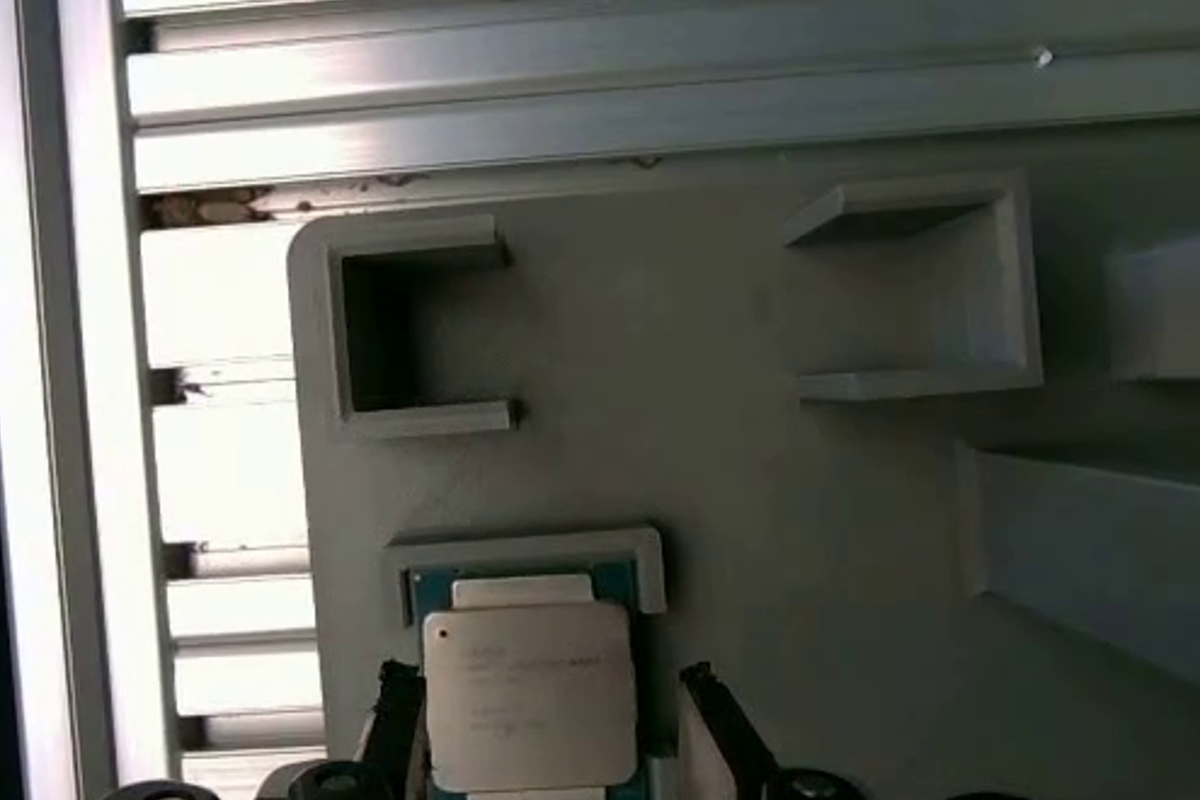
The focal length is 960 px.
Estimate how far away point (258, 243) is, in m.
0.216
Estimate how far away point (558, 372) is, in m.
0.207
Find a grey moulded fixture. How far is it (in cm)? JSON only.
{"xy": [922, 272], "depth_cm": 19.9}
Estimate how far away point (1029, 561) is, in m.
0.183
